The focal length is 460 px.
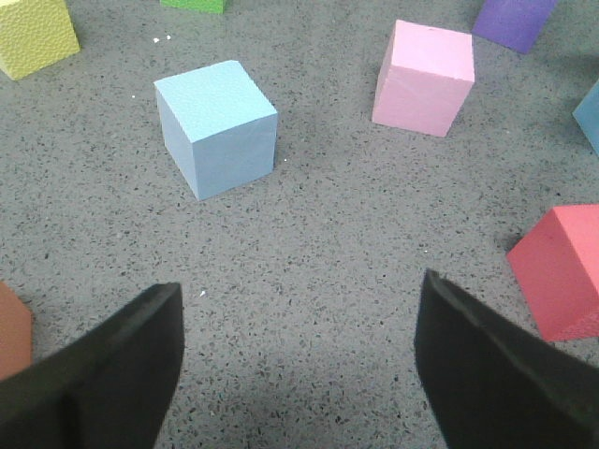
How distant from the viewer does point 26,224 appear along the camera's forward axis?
0.30 meters

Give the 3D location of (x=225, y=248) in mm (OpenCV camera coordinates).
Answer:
(-49, 29, 301)

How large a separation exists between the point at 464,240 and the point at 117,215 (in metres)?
0.24

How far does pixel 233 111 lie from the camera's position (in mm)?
290

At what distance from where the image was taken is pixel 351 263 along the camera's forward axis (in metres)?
0.30

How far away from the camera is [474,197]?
34.9cm

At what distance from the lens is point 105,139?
13.50 inches

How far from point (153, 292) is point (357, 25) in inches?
16.53

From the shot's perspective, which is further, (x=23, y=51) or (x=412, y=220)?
(x=23, y=51)

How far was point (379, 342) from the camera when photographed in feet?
0.90

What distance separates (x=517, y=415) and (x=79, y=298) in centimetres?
25.8

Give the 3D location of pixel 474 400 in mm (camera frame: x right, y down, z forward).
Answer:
(33, 37, 87)

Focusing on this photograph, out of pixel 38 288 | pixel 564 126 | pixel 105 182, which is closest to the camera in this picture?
pixel 38 288

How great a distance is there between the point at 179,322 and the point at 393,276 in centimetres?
21.3

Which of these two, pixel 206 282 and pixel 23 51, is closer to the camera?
pixel 206 282

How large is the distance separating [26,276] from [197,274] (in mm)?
100

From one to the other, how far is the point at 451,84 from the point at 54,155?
29.1 centimetres

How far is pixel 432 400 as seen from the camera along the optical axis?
105 millimetres

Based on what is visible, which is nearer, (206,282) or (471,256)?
(206,282)

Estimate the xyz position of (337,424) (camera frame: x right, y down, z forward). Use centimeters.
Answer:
(2.0, 11.8, 24.7)

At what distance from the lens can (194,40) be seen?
16.61 inches

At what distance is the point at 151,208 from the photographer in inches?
12.31

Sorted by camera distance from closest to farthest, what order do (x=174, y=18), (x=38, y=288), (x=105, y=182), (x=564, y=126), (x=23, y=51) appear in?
(x=38, y=288) → (x=105, y=182) → (x=23, y=51) → (x=564, y=126) → (x=174, y=18)
